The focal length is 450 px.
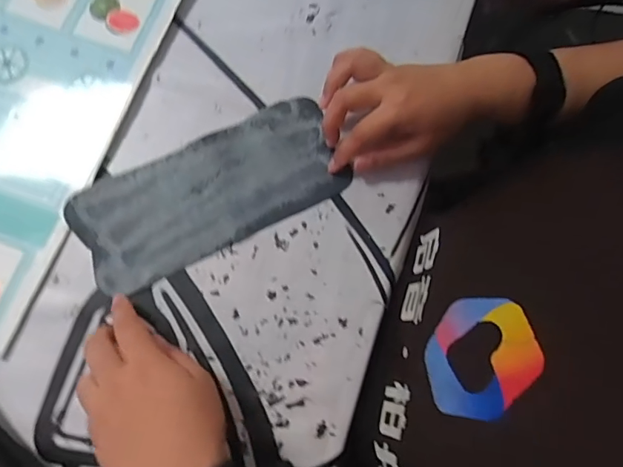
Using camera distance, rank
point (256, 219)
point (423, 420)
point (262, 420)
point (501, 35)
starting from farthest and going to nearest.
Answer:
point (501, 35), point (256, 219), point (262, 420), point (423, 420)

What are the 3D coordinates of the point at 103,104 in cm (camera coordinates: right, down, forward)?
(-18.6, -11.6, 40.4)

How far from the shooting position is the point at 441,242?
1.133 ft

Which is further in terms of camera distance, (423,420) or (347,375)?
(347,375)

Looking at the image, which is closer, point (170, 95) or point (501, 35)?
point (170, 95)

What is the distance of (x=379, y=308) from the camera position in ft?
1.195

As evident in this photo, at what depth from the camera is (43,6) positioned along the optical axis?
42.4cm

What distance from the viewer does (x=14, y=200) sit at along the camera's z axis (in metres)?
0.376

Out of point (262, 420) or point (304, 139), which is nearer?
point (262, 420)

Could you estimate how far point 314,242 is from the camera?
37.9 cm

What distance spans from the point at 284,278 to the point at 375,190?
0.361ft

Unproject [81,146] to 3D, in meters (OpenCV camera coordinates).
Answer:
(-0.200, -0.076, 0.392)

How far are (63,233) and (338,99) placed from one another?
0.250 meters

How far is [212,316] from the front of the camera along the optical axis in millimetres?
362

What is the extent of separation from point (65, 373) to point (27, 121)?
0.724ft

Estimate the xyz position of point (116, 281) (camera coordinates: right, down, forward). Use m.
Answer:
(-0.157, 0.039, 0.364)

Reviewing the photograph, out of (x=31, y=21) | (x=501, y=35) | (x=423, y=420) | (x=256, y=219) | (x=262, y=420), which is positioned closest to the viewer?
(x=423, y=420)

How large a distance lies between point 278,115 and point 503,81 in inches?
7.53

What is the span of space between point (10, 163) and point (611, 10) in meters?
1.013

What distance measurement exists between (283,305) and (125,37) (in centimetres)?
28.6

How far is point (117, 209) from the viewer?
1.242 ft

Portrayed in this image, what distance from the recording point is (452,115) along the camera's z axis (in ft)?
1.209

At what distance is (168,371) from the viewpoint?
0.966 feet
